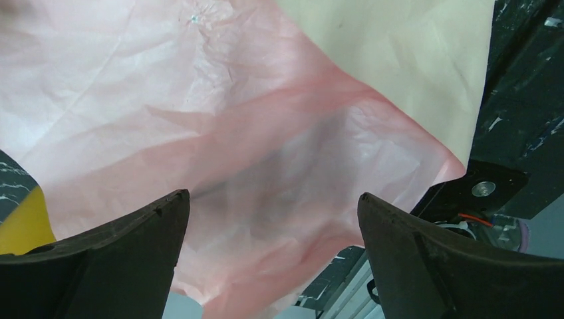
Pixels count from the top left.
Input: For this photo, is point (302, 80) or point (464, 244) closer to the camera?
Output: point (464, 244)
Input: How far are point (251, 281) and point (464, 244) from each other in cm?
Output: 16.5
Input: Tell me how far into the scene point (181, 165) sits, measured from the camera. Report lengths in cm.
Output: 22.7
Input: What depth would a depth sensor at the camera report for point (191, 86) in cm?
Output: 22.3
